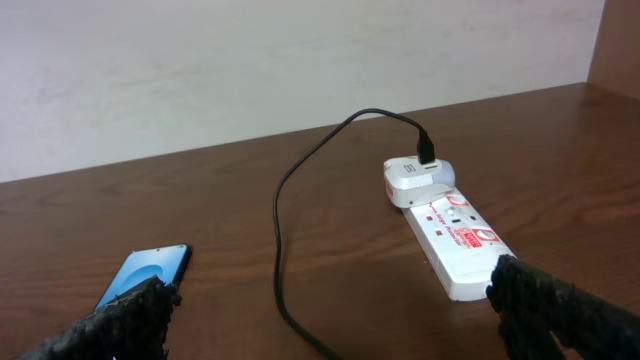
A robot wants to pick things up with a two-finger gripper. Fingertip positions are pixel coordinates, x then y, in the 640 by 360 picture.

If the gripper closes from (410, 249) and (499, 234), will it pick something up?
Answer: Yes

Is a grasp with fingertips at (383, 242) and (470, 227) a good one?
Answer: No

